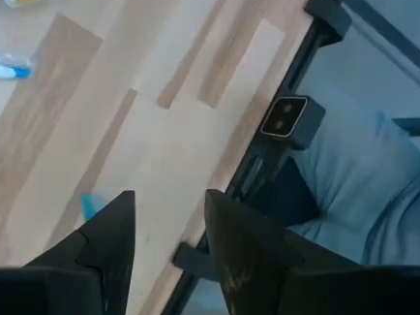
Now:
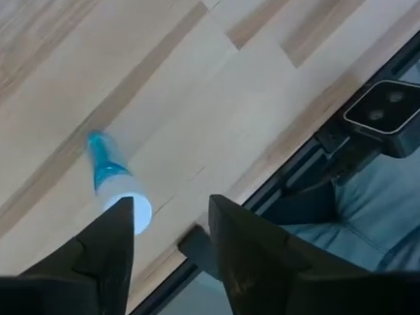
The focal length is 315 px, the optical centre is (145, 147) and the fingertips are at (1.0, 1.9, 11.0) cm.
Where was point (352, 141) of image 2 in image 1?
[271, 146]
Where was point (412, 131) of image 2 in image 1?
[302, 129]
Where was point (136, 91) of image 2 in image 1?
[106, 159]
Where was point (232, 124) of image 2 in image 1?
[180, 161]
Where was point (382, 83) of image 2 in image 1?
[279, 100]
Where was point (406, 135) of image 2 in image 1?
[299, 134]
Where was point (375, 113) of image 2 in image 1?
[278, 123]
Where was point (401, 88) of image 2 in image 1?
[289, 101]
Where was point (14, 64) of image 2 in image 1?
[19, 165]
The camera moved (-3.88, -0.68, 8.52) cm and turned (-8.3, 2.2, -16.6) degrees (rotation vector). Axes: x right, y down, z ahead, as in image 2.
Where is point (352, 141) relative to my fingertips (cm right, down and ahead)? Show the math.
In image 1: (271, 146)
Lens distortion: small
Without the rotation = (271, 146) rotated by (8.3, -2.2, 16.6) degrees = (259, 135)
Shift in x = 259 − 352 = -93 px
Pixels from centre = 259 − 145 = 114 px
Depth = (focal length × move right − pixels from centre × move ahead) / shift = (315 × (-3.88) − 114 × 8.52) / (-93) = (-1222.2 − 971.28) / (-93) = -2193.48 / (-93) = 23.6 cm
Right of the camera ≈ 15.8 cm
Down from the camera ≈ -0.5 cm
From the fingertips = (right, down, depth) − fingertips = (15.8, -0.5, 23.6) − (1.0, 1.9, 11.0) = (14.8, -2.4, 12.6) cm
If I closed now, would that point be between the fingertips? no
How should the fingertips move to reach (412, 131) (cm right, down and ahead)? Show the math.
In image 1: (302, 129)
Lens distortion: small
Without the rotation = (302, 129) rotated by (8.3, -2.2, 16.6) degrees = (294, 128)
Shift in x = 294 − 412 = -118 px
Pixels from centre = 294 − 145 = 149 px
Depth = (focal length × move right − pixels from centre × move ahead) / shift = (315 × (-3.88) − 149 × 8.52) / (-118) = (-1222.2 − 1269.48) / (-118) = -2491.68 / (-118) = 21.1 cm
Right of the camera ≈ 18.2 cm
Down from the camera ≈ -1.1 cm
From the fingertips = (right, down, depth) − fingertips = (18.2, -1.1, 21.1) − (1.0, 1.9, 11.0) = (17.2, -3.0, 10.1) cm
If I closed now, would that point be between the fingertips? no
